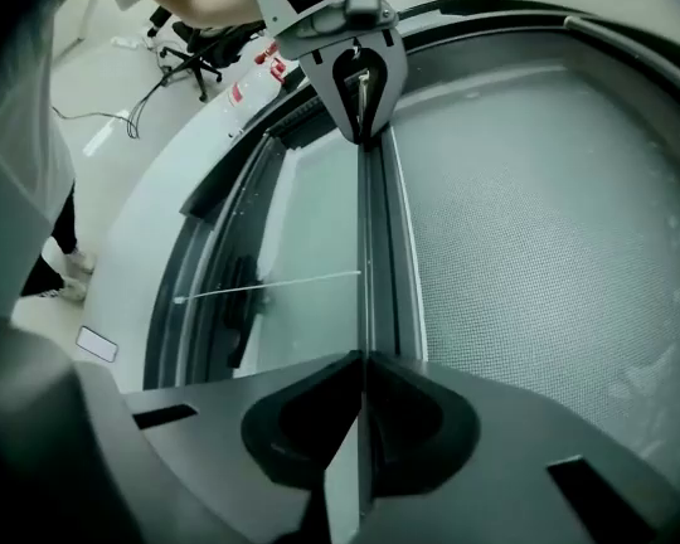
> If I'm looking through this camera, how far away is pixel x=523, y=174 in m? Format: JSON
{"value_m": 0.129}
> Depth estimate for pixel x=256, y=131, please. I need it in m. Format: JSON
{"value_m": 0.424}
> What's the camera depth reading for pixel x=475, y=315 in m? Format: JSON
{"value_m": 0.128}
